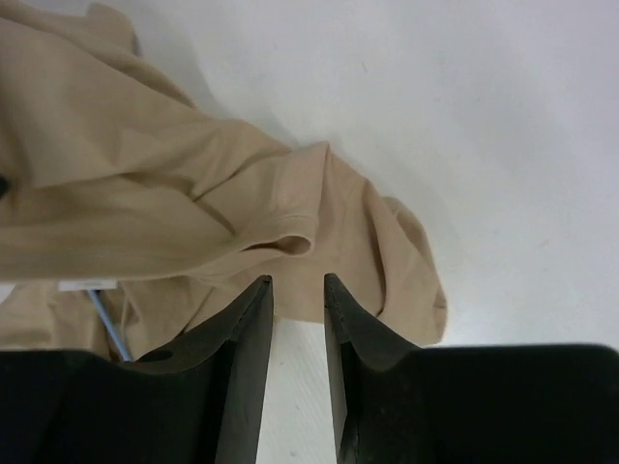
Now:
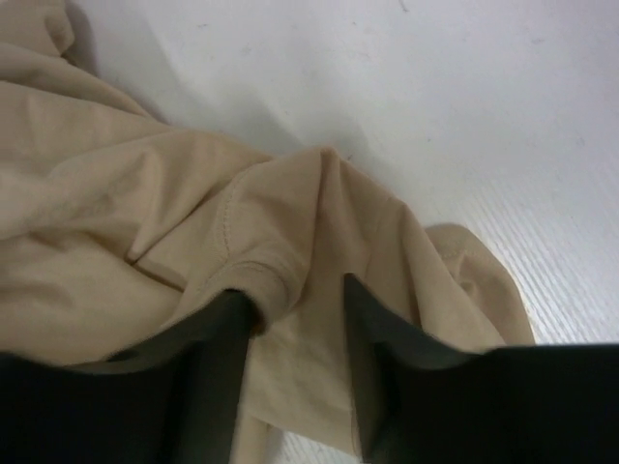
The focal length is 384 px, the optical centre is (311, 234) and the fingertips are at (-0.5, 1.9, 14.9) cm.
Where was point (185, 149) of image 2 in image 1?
[235, 133]
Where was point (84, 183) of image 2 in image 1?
[178, 143]
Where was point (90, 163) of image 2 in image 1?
[182, 133]
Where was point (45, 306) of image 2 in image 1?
[141, 222]
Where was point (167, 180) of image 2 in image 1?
[224, 151]
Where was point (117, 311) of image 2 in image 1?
[187, 230]
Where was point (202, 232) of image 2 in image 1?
[243, 188]
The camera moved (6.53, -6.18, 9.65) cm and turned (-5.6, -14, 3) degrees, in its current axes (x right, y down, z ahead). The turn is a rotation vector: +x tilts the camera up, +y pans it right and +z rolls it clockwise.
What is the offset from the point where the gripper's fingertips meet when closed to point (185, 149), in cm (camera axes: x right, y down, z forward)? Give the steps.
Match in image 1: (235, 133)
Lens distortion: small
Without the rotation = (235, 133) rotated by (5.6, 14, -3) degrees = (323, 96)
Disparity in x = 323 - 185 = 138 px
Pixels from centre = 323 - 311 = 12 px
Depth = (focal length · move right - pixels from centre · move ahead) / disparity = (384 · 6.53 - 12 · 9.65) / 138 = (2507.52 - 115.8) / 138 = 2391.72 / 138 = 17.3 cm
Right of the camera = (x - centre x) · depth / focal length = (185 - 311) · 17.3 / 384 = -5.7 cm
Down from the camera = (y - centre y) · depth / focal length = (149 - 234) · 17.3 / 384 = -3.8 cm
From the fingertips = (right, down, depth) - fingertips = (-5.7, -3.8, 17.3) - (-0.5, 1.9, 14.9) = (-5.2, -5.7, 2.4) cm
Between the fingers? no
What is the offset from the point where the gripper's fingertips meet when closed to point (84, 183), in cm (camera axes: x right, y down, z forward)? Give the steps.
Match in image 1: (178, 143)
Lens distortion: small
Without the rotation = (178, 143) rotated by (5.6, 14, -3) degrees = (269, 113)
Disparity in x = 269 - 84 = 185 px
Pixels from centre = 269 - 311 = -42 px
Depth = (focal length · move right - pixels from centre · move ahead) / disparity = (384 · 6.53 - (-42) · 9.65) / 185 = (2507.52 - (-405.3)) / 185 = 2912.82 / 185 = 15.7 cm
Right of the camera ≈ -9.4 cm
Down from the camera ≈ -2.2 cm
From the fingertips = (right, down, depth) - fingertips = (-9.4, -2.2, 15.7) - (-0.5, 1.9, 14.9) = (-8.9, -4.1, 0.8) cm
Between the fingers? no
